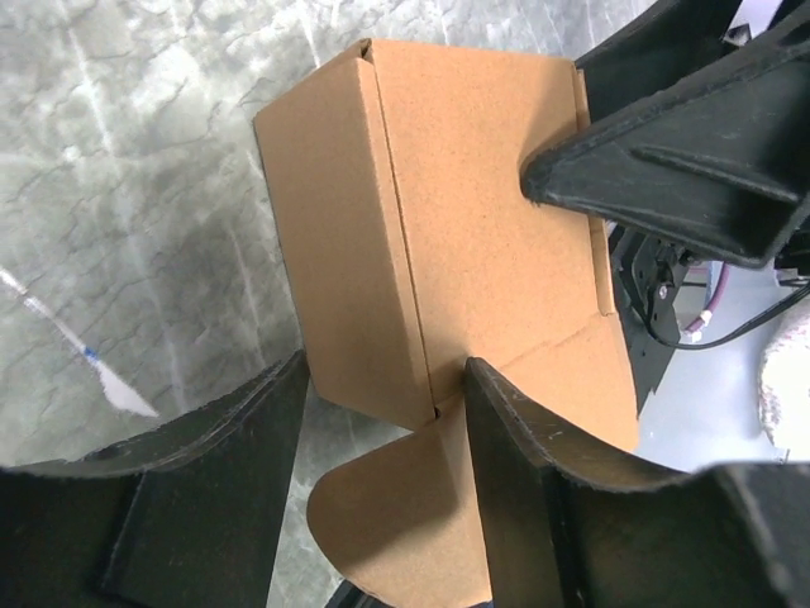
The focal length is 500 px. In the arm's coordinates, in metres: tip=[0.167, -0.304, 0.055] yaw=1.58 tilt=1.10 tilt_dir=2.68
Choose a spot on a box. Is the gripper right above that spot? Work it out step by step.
Box: pixel (420, 256)
Going straight down, the gripper lands at: (383, 366)
Offset right in the image ~ -0.003 m
Offset up in the image ~ 0.031 m
Image right, in the arm's axes = (cos(yaw), sin(yaw)) = (cos(1.58), sin(1.58)) = (-0.009, 1.000)
Image up, in the arm's axes = (-sin(yaw), cos(yaw)) = (-1.000, -0.009)
Move = offset right * image right + offset up * image up = -0.003 * (-0.009, 1.000) + 0.031 * (-1.000, -0.009) = (-0.031, -0.003) m
Goal = tip + move = (0.167, -0.304) + (-0.031, -0.003) = (0.136, -0.307) m
Length of the move = sqrt((-0.031)**2 + (-0.003)**2) = 0.031 m
Lined up (within 0.02 m)? 0.031 >= 0.02, so no
